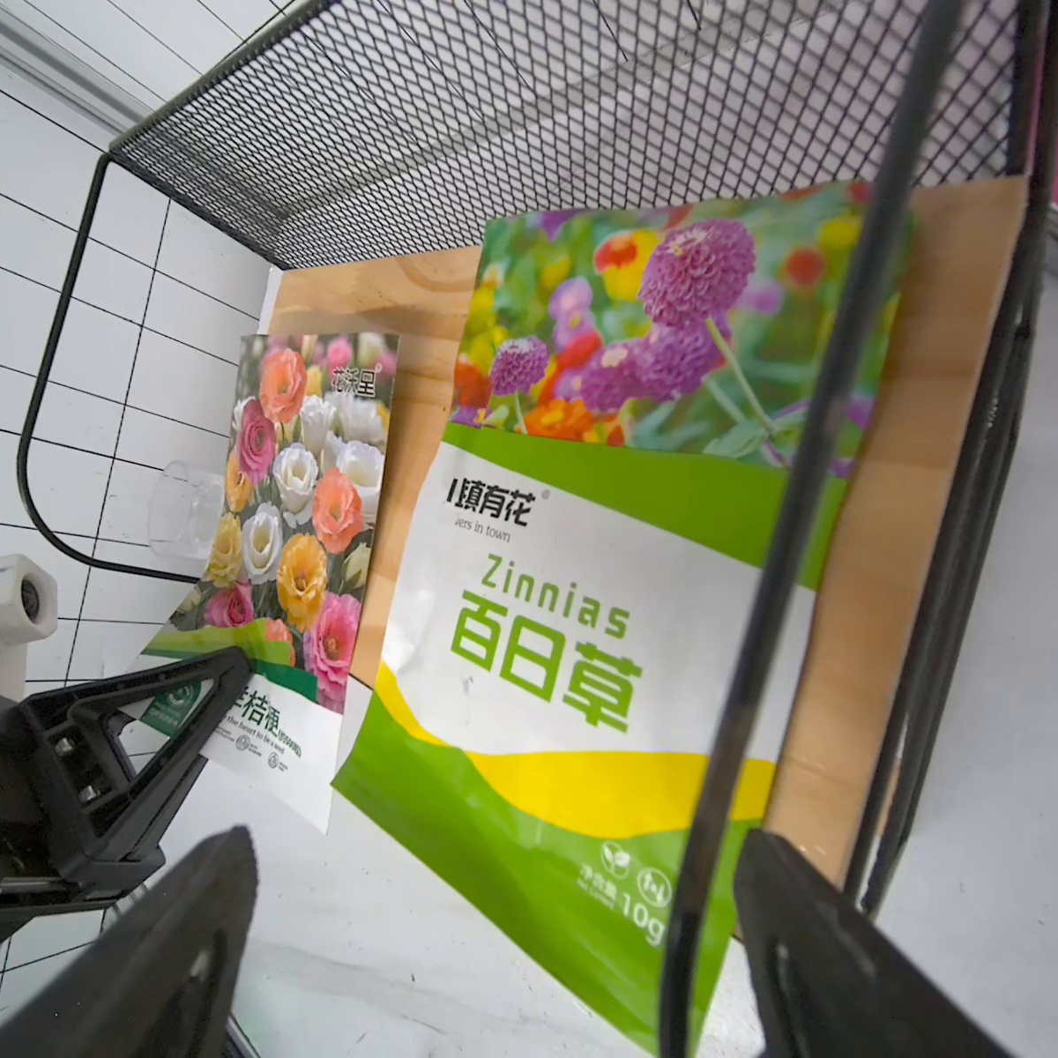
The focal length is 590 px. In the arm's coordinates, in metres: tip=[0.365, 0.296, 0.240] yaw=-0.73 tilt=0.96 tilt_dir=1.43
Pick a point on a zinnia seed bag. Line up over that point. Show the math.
Zinnia seed bag: pixel (648, 328)
Spot straight below the gripper: (630, 828)
Error right in the image ≈ 0.014 m
Error up in the image ≈ 0.109 m
Image right, in the arm's axes = (cos(yaw), sin(yaw)) = (cos(-0.73), sin(-0.73)) = (0.745, -0.667)
Image up, in the arm's axes = (-sin(yaw), cos(yaw)) = (0.667, 0.745)
Move = error right × image right + error up × image up = 0.014 × (0.745, -0.667) + 0.109 × (0.667, 0.745) = (0.083, 0.072) m
Target = tip + move = (0.365, 0.296) + (0.083, 0.072) = (0.448, 0.368) m
Distance to move = √(0.083² + 0.072²) = 0.110 m
Lined up before the move (within 0.02 m)? 0.110 ≥ 0.02, so no
